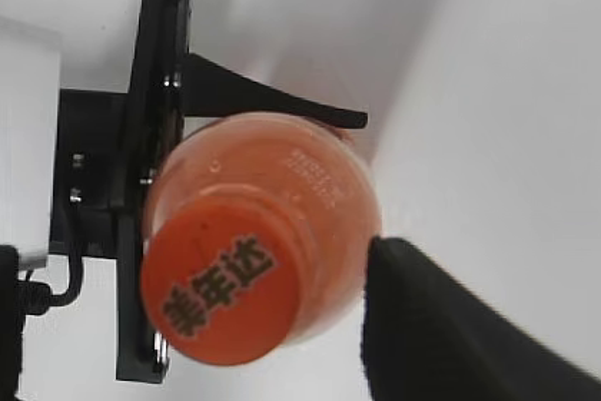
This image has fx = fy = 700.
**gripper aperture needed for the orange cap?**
0.029 metres.

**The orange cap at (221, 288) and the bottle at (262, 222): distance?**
0.013 metres.

